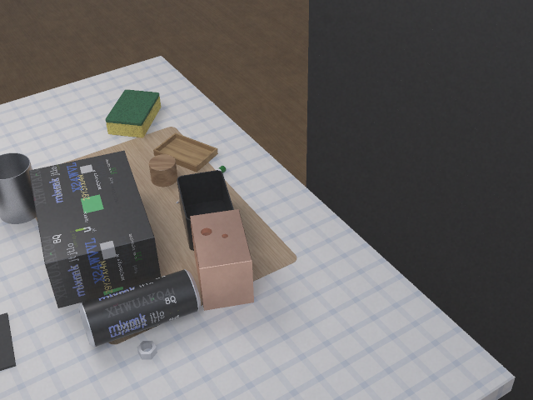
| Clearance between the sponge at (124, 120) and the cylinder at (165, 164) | 9.6 centimetres |
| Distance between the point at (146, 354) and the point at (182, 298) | 7.5 centimetres |
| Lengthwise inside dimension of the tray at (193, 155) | 7.8 centimetres |
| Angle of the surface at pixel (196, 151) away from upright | 89° |
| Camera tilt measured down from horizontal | 40° |
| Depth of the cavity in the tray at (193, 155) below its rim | 0.8 centimetres |
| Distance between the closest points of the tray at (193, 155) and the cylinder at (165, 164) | 1.8 centimetres |
